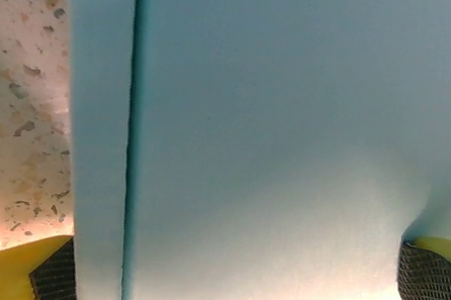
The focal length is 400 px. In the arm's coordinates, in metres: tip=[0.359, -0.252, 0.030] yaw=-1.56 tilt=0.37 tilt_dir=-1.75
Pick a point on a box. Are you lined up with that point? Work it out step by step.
Box: at (300, 92)
Spot straight below the gripper: (245, 256)
Gap right in the picture ≈ 0.008 m
Gap up in the picture ≈ 0.047 m
Picture right, in the arm's axes = (cos(yaw), sin(yaw)) = (cos(-1.56), sin(-1.56)) = (0.011, -1.000)
Picture up, in the arm's axes = (-sin(yaw), cos(yaw)) = (1.000, 0.011)
Move = gap right × picture right + gap up × picture up = 0.008 × (0.011, -1.000) + 0.047 × (1.000, 0.011) = (0.047, -0.007) m
Goal = tip + move = (0.359, -0.252) + (0.047, -0.007) = (0.406, -0.259) m
Distance to move = √(0.047² + (-0.007)²) = 0.048 m
Lined up (within 0.02 m)? 0.048 ≥ 0.02, so no
